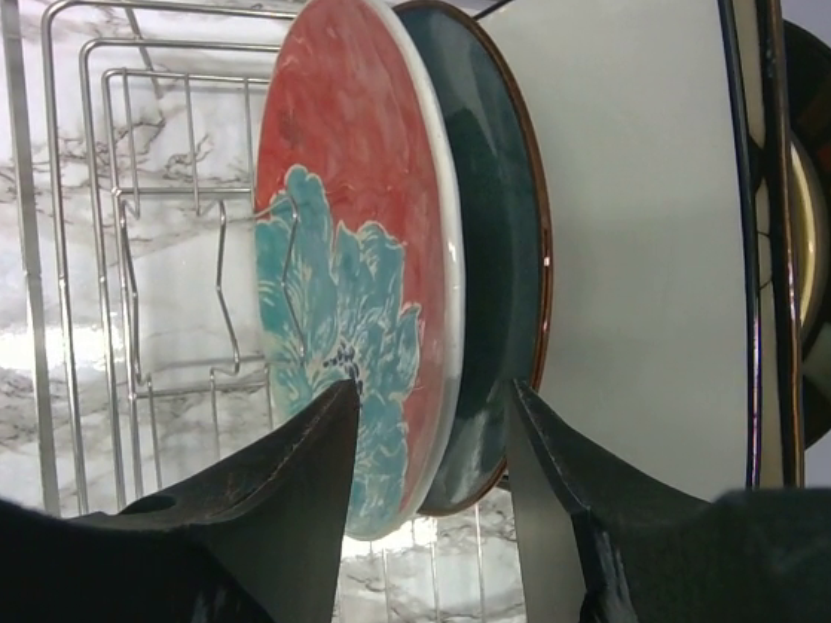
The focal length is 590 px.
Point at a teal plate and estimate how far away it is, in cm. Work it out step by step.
Pixel: (506, 225)
Edges: (468, 15), (491, 488)
Apparent span = sqrt((491 - 468)**2 + (488 - 15)**2) = 474 px
Actual span ~ 15.8 cm
Depth = focal length * actual span / apparent span = 590 * 15.8 / 474 = 19.7 cm
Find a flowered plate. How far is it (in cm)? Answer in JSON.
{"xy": [357, 229], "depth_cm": 24.6}
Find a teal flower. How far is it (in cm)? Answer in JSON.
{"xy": [354, 330], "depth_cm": 25.7}
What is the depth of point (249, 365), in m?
0.35
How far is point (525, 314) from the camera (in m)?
0.18
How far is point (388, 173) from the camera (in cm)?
21.3
